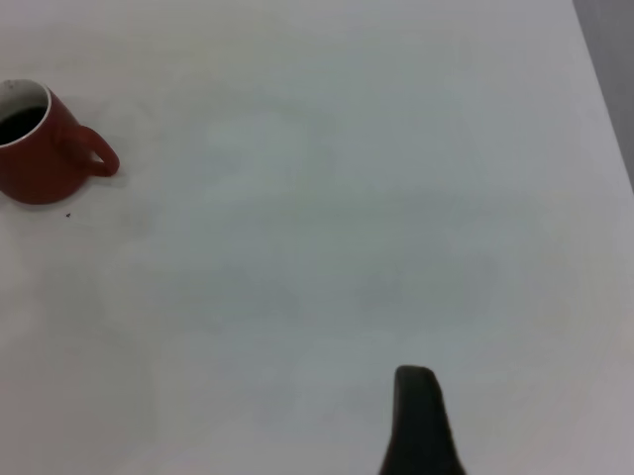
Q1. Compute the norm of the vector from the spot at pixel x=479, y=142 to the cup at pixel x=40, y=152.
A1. approx. 15.7 inches

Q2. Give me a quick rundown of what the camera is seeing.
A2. A mostly bare, pale tabletop with a dark red mug at the left edge, partly cut off by the frame. A black gripper finger pokes in from the bottom, and a darker grey area shows past the table edge at the upper right.

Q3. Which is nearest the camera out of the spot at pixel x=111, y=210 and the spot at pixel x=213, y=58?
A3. the spot at pixel x=111, y=210

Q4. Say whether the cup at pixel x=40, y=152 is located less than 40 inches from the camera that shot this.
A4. yep

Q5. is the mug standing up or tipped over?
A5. standing upright

